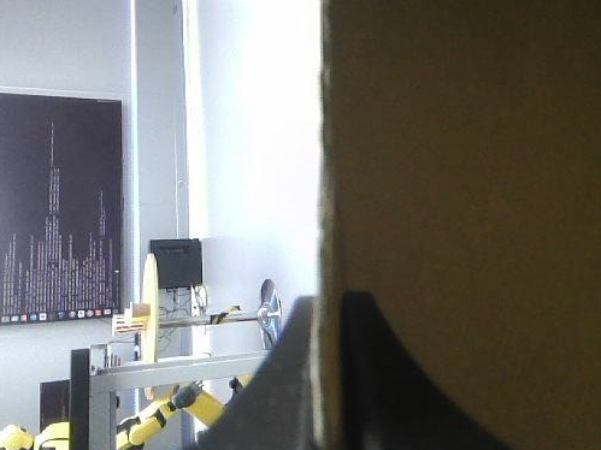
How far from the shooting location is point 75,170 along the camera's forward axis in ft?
17.00

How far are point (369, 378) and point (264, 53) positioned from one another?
12.326 feet

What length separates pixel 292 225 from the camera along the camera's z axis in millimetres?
3274

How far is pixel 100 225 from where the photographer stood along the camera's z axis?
523.2cm

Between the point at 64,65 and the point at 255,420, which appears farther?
the point at 64,65

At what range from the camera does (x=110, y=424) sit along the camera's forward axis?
5.452 feet

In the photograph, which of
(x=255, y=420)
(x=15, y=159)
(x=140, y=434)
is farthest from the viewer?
(x=15, y=159)

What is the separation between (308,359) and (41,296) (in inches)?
213.63

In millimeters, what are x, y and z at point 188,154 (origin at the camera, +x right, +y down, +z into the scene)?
(-1021, -647, 5466)

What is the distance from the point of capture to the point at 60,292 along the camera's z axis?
16.775 ft

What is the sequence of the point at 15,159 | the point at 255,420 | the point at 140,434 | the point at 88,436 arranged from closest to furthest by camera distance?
the point at 255,420, the point at 88,436, the point at 140,434, the point at 15,159

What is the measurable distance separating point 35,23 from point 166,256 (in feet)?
7.47

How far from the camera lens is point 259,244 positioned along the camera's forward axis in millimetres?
3806

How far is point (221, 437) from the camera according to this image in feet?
0.24

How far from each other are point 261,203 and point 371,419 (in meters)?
3.69

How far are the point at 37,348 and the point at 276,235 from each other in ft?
8.71

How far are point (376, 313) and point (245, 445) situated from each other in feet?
0.14

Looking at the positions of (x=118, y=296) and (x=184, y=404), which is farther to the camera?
(x=118, y=296)

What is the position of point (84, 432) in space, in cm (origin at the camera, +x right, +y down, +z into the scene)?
(-54.2, 52.2, 159.0)

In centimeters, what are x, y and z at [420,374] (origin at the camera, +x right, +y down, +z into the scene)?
(1.7, 2.1, 8.7)

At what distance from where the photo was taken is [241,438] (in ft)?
0.24

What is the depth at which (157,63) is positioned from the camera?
213.89 inches

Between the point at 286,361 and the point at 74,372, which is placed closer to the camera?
the point at 286,361
